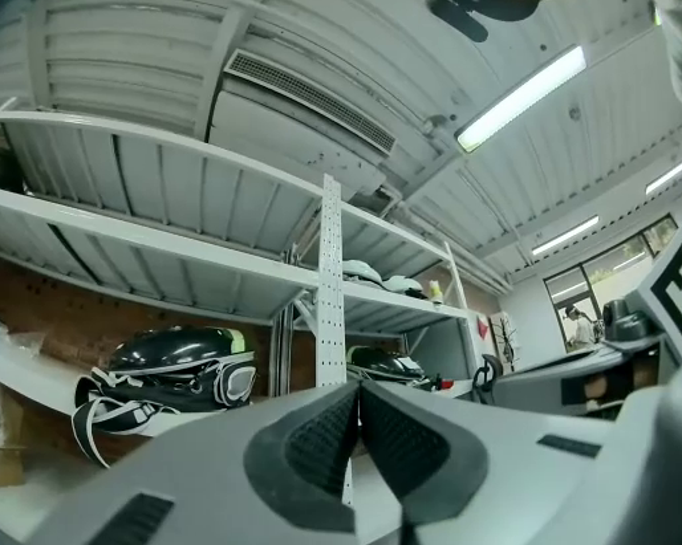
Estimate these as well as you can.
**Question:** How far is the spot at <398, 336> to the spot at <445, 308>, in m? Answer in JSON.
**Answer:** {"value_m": 0.66}

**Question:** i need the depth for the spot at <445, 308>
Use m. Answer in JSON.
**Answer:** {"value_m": 0.98}

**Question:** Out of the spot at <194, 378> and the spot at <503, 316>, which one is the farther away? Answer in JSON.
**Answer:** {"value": "spot at <503, 316>"}

